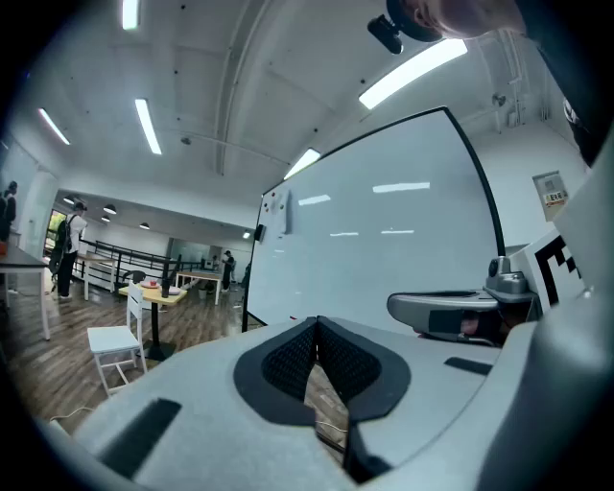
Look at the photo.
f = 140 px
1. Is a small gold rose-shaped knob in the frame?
no
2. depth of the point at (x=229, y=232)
15.3 feet
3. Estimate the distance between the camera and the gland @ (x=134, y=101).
not in view
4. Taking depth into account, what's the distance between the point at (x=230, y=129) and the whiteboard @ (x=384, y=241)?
10.2 feet
